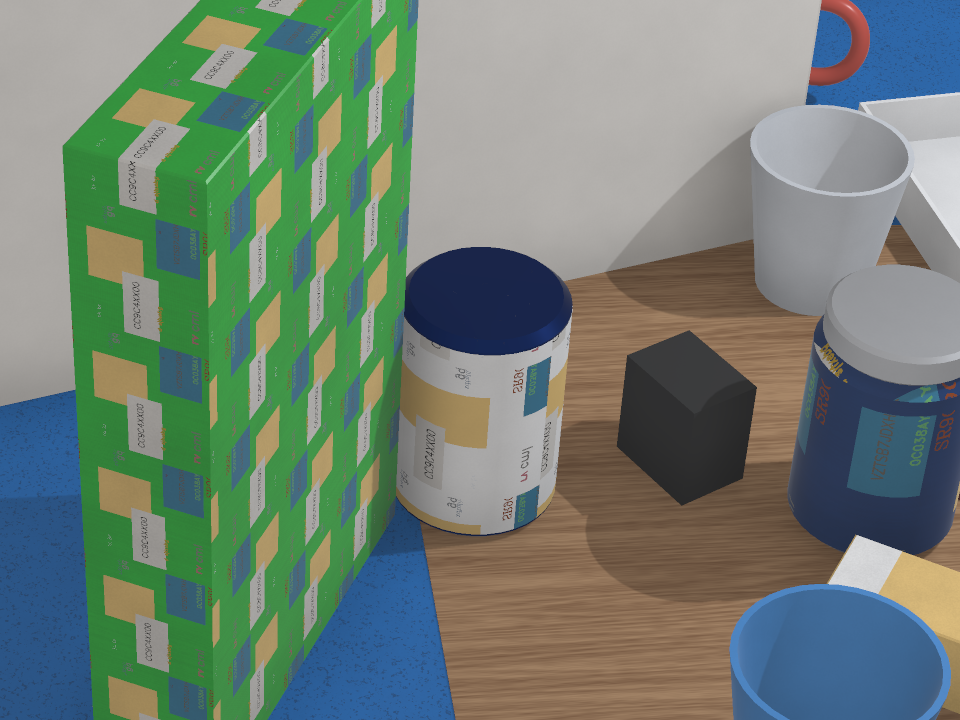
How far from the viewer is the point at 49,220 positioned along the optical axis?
114.1 centimetres

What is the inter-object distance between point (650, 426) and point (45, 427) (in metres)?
0.276

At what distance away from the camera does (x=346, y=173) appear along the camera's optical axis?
3.143 feet

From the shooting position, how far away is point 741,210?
4.309ft

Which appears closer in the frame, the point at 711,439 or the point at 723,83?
the point at 711,439

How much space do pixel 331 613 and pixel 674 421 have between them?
17.7 centimetres

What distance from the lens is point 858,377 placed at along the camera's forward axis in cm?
108.5

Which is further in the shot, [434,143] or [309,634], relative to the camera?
[434,143]

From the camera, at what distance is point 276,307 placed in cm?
92.3

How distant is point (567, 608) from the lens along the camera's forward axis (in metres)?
1.107

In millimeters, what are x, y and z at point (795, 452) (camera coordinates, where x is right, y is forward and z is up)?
(140, 1145, -41)

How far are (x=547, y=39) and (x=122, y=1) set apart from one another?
21.1 cm

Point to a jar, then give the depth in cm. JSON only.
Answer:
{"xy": [881, 412], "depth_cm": 108.5}

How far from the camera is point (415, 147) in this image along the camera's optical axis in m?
1.201

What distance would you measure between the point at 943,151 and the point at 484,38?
1.092 feet

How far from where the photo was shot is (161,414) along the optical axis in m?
0.895

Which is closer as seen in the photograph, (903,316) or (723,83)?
(903,316)

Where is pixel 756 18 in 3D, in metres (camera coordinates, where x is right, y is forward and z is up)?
(0.133, 1.240, 0.164)

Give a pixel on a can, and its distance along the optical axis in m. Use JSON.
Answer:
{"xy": [481, 390], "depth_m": 1.083}
